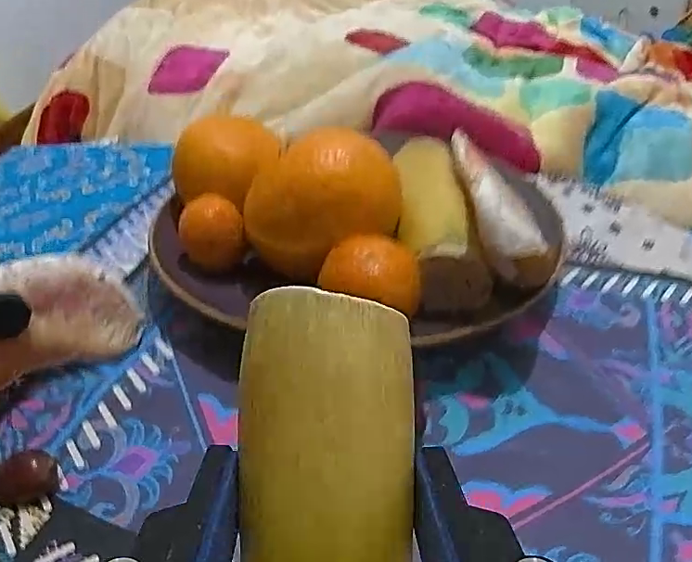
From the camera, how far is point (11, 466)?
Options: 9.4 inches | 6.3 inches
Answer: 6.3 inches
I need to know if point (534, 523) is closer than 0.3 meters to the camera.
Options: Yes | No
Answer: Yes
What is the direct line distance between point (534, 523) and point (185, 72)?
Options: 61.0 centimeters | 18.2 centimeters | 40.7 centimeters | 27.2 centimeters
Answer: 61.0 centimeters
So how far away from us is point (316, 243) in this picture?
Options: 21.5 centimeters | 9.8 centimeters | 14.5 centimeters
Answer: 21.5 centimeters
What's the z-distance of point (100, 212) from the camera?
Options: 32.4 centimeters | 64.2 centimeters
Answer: 32.4 centimeters
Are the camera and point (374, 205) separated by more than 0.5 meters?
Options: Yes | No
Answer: No
